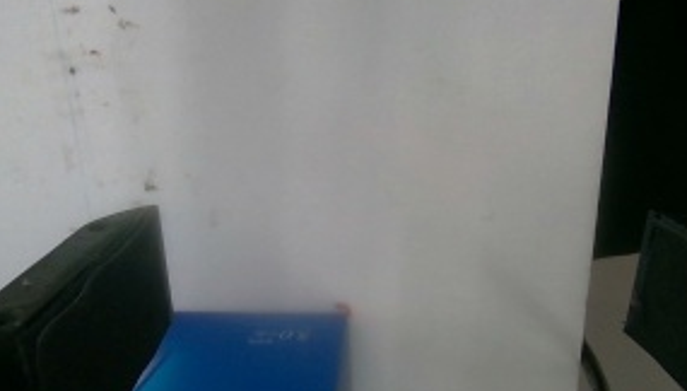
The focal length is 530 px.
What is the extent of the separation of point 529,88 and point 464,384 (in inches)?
7.36

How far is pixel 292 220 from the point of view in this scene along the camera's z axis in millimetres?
309

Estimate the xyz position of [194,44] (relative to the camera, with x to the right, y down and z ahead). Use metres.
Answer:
(-0.081, -0.082, 0.287)

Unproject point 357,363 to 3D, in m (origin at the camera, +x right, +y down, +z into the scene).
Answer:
(0.009, 0.107, 0.331)

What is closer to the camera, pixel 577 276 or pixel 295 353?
pixel 295 353

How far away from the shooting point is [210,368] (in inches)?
10.56

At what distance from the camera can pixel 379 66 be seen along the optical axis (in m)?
0.285

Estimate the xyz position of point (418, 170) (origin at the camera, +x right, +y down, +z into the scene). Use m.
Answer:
(0.042, -0.014, 0.297)

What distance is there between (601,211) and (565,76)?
0.184 meters

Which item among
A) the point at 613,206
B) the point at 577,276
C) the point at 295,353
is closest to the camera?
the point at 295,353

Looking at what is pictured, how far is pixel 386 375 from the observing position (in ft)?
1.090

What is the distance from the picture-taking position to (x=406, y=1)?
0.276 metres

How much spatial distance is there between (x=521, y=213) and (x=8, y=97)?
0.302 meters

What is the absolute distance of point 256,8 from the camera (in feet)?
0.922

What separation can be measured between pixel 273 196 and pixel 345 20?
0.106m

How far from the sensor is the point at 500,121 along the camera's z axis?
0.946ft

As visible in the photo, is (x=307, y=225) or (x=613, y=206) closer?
(x=307, y=225)

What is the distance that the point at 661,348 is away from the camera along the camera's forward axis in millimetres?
88

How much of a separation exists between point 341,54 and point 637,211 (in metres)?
0.285

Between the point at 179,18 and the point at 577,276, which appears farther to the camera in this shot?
the point at 577,276

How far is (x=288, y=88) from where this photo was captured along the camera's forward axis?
0.290 metres

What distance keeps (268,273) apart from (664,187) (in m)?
0.315

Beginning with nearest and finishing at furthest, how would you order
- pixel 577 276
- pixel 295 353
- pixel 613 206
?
1. pixel 295 353
2. pixel 577 276
3. pixel 613 206
